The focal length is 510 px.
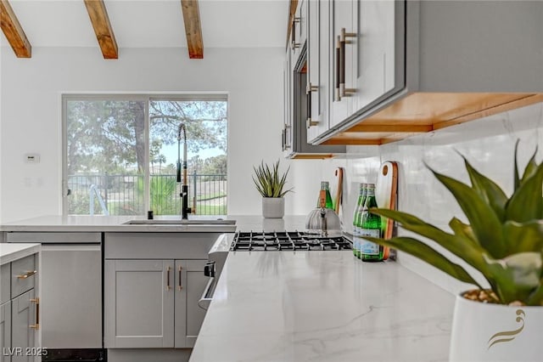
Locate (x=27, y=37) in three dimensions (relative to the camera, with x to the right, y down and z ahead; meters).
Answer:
(-2.59, -1.52, 5.36)

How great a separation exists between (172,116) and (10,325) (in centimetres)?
384

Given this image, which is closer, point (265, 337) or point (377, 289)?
point (265, 337)

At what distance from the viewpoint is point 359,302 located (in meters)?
1.15

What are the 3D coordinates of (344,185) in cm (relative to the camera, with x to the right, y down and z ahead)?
(38, 2, 264)

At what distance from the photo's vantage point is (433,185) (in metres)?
1.36

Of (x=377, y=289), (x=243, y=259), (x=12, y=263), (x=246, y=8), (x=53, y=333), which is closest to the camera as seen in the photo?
(x=377, y=289)

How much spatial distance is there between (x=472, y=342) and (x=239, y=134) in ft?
16.6

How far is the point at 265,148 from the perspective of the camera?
5543 millimetres

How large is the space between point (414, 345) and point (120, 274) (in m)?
2.58

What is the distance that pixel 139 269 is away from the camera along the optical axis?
3129 millimetres

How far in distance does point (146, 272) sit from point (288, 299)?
6.97ft

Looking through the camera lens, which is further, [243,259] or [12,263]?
[12,263]

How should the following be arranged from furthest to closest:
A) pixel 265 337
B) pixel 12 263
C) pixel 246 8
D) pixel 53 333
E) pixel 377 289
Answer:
pixel 246 8
pixel 53 333
pixel 12 263
pixel 377 289
pixel 265 337

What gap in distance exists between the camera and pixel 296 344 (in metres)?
0.86

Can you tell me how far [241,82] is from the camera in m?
5.52

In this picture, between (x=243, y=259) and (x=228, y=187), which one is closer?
(x=243, y=259)

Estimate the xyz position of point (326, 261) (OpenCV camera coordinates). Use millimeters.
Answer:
(186, 273, 1720)

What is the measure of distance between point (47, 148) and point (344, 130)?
4913 millimetres

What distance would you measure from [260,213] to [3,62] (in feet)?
10.6

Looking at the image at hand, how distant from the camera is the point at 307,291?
128cm

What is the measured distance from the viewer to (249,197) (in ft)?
18.2

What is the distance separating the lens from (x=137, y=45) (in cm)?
544
